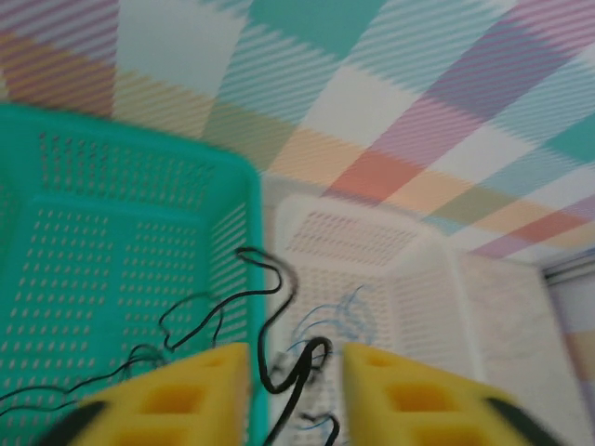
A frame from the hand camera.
Judging by eye, the surface at <537, 80> is 328 mm from the camera.
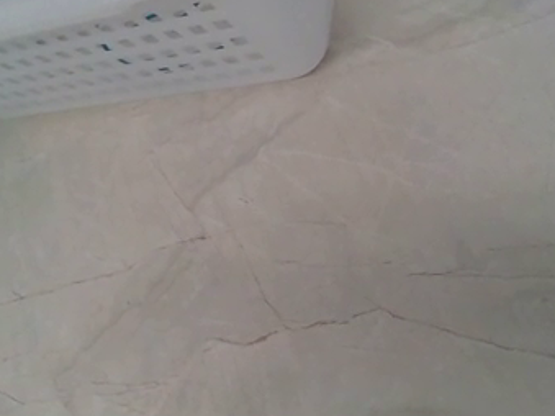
Judging by eye, the surface at <388, 115> is 264 mm from the camera.
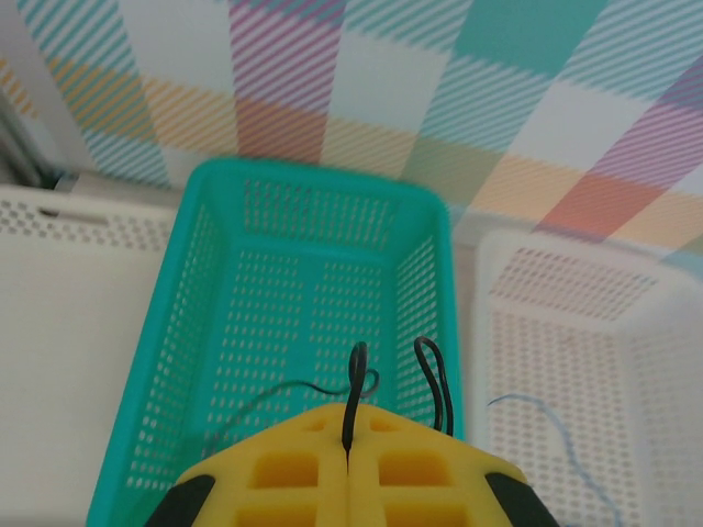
Judging by eye, the teal basket at pixel <155, 363> is 338 mm from the camera.
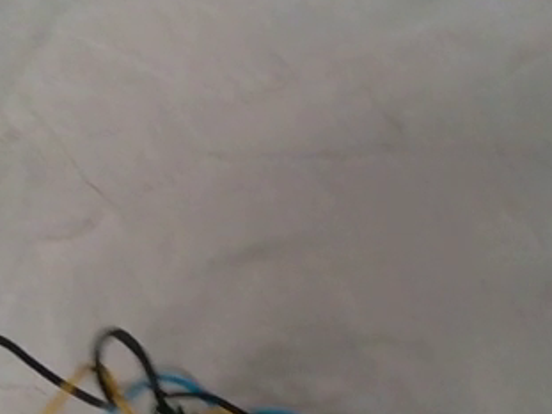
Judging by eye, the surface at <309, 93> is 210 mm from the camera.
